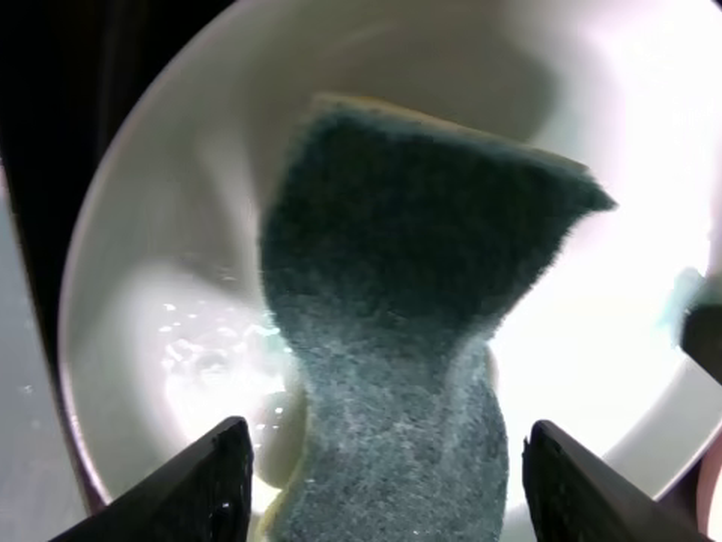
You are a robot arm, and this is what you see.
Checking: how far is the plate @ column 640, row 134 from my camera right now?
a) 17 millimetres
b) 125 millimetres
c) 65 millimetres
d) 33 millimetres
b
The spot at pixel column 230, row 511 to the spot at pixel column 251, row 86, how far?
a) 141 millimetres
b) 26 millimetres
c) 81 millimetres
d) 46 millimetres
c
If you measured from the camera, would the spot at pixel column 596, row 363 or the spot at pixel column 251, row 86 be closer?
a) the spot at pixel column 596, row 363
b) the spot at pixel column 251, row 86
b
What is the distance between the camera and the spot at pixel column 549, row 337?
a) 32 millimetres
b) 68 millimetres
c) 146 millimetres
c
I want to know how far the spot at pixel column 640, row 82 is from the camera.
a) 71 millimetres
b) 120 millimetres
b
Can you see whether the spot at pixel column 230, row 511 or the spot at pixel column 453, row 92 is farther from the camera?
a) the spot at pixel column 230, row 511
b) the spot at pixel column 453, row 92
b
